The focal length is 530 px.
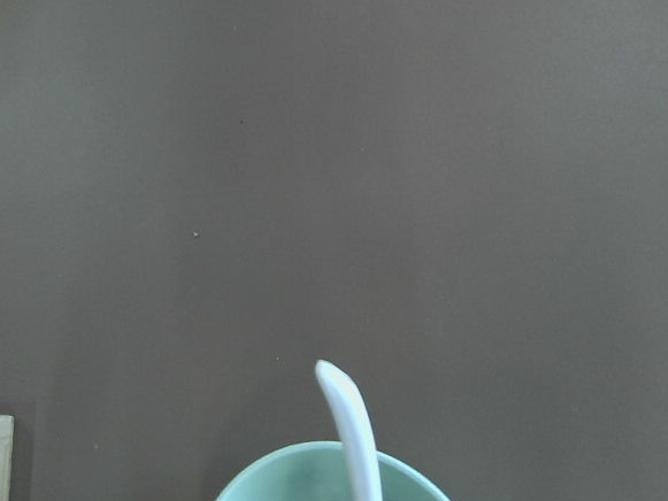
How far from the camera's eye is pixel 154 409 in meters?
0.319

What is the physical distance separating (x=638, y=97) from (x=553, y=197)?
6.6 cm

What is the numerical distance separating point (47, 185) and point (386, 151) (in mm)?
250

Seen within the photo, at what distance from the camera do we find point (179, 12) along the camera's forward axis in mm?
377

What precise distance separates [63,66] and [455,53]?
0.964ft

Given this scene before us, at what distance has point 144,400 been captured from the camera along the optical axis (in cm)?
32.2

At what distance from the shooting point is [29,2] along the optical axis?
0.428 m

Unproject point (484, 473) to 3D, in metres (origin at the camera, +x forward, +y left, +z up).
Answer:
(0.259, -0.073, -0.108)

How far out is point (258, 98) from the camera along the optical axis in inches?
13.45

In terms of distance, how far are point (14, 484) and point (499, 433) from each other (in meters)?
0.302

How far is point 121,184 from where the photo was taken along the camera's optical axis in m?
0.361

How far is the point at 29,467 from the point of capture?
1.106ft

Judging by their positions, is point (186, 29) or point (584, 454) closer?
point (584, 454)

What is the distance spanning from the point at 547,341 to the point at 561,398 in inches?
1.05

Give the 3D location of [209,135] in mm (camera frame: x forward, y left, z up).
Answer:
(347, 82, 76)

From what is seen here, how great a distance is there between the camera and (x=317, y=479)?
25.1 centimetres

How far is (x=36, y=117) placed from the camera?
0.398 meters

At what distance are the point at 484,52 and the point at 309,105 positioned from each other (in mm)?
106

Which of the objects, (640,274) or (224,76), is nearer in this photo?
(640,274)

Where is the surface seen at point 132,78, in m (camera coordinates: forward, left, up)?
(0.377, 0.144, 0.123)

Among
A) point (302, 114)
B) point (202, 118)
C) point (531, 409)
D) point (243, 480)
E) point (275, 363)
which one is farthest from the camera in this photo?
point (202, 118)

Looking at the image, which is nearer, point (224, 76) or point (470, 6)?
point (470, 6)

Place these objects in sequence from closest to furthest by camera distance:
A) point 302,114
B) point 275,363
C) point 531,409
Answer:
point 531,409 < point 275,363 < point 302,114
